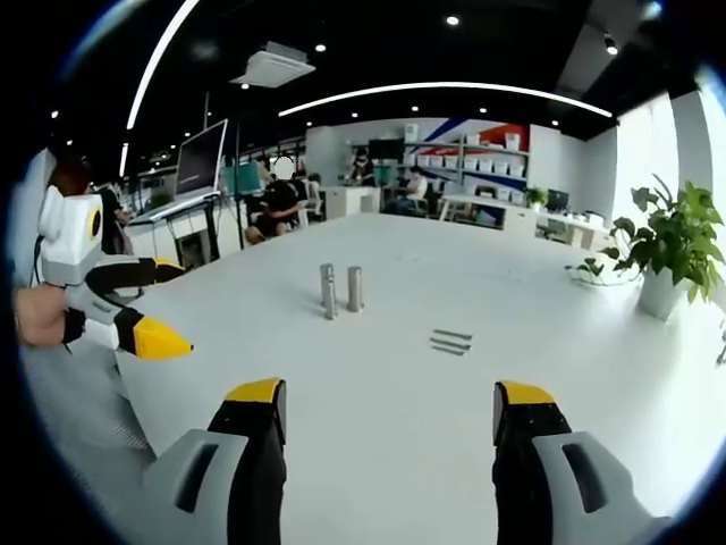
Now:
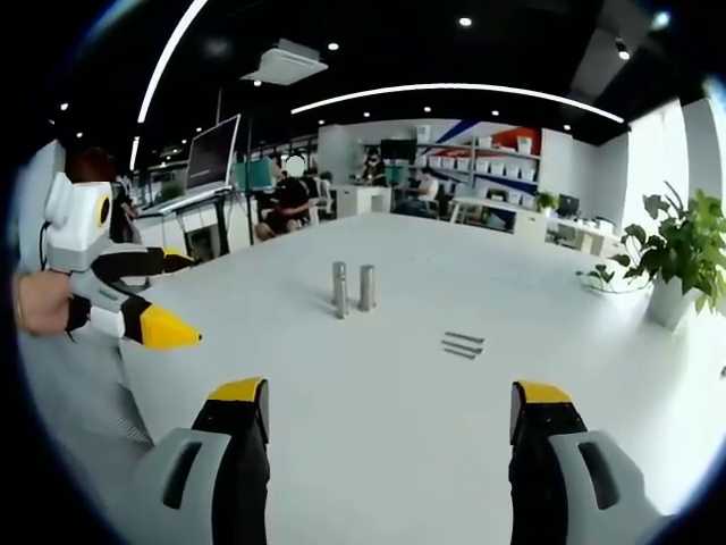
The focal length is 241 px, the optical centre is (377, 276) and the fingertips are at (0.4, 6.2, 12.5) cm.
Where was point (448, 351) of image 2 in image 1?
[436, 349]
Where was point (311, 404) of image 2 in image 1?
[303, 405]
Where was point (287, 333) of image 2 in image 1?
[278, 336]
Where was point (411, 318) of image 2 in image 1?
[399, 317]
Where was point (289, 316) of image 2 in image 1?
[280, 319]
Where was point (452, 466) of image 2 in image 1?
[440, 463]
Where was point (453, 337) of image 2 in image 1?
[441, 335]
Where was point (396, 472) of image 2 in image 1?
[386, 470]
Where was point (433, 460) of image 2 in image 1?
[422, 457]
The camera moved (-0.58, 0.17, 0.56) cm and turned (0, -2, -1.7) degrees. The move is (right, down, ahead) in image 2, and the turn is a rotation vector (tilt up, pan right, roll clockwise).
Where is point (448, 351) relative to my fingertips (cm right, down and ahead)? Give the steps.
In image 1: (436, 349)
Lens distortion: small
Corrected for the turn = (436, 349) rotated by (0, 2, 1.7) degrees = (443, 352)
Parallax in x = 443 − 448 = -5 px, too small to triangulate
Depth ≈ 26.7 cm
Right of the camera ≈ 8.4 cm
Down from the camera ≈ 8.9 cm
From the fingertips = (right, down, depth) − fingertips = (8.4, 8.9, 26.7) − (0.4, 6.2, 12.5) = (8.0, 2.7, 14.2) cm
Is that point where the fingertips would close? no
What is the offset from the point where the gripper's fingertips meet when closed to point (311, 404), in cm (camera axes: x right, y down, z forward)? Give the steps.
In image 1: (303, 405)
Lens distortion: too large to triangulate
Depth ≈ 18.9 cm
Right of the camera ≈ -6.0 cm
Down from the camera ≈ 11.5 cm
From the fingertips = (right, down, depth) − fingertips = (-6.0, 11.5, 18.9) − (0.4, 6.2, 12.5) = (-6.4, 5.3, 6.4) cm
Is that point where the fingertips would close? no
